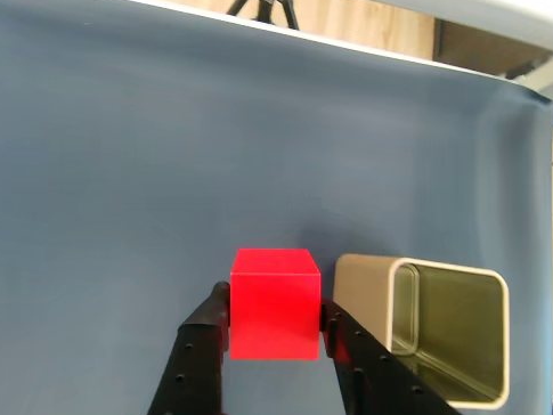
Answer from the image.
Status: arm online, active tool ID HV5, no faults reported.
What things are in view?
Red block, beige container, black gripper, blue-grey surface

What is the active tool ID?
The active tool ID is HV5.

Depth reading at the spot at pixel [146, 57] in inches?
8.3

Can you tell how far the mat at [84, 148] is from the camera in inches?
8.0

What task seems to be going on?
Putting a red block into a container

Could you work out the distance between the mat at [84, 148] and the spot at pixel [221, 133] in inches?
4.1

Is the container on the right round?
No, the container on the right is rectangular with rounded corners.

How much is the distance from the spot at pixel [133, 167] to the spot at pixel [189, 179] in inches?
1.7

